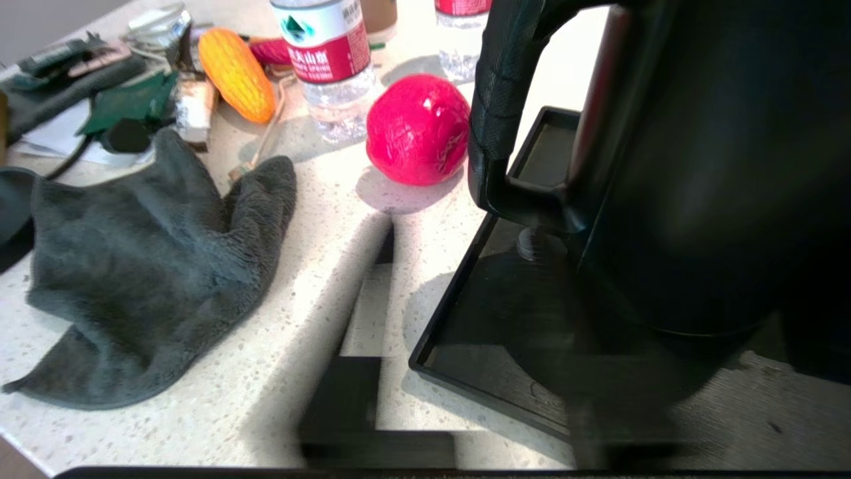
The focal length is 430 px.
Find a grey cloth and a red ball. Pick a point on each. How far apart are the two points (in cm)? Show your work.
Grey cloth: at (145, 265), depth ≈ 29.5 cm
Red ball: at (417, 130), depth ≈ 29.1 cm
Offset in the image plane ≈ 20.8 cm
Depth offset = 29.5 - 29.1 = 0.4 cm
Total distance = √(offset in the image plane² + depth offset²) = √(20.8² + 0.4²) = 20.8 cm
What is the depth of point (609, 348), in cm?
24.3
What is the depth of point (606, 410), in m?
0.224
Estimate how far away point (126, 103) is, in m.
0.428
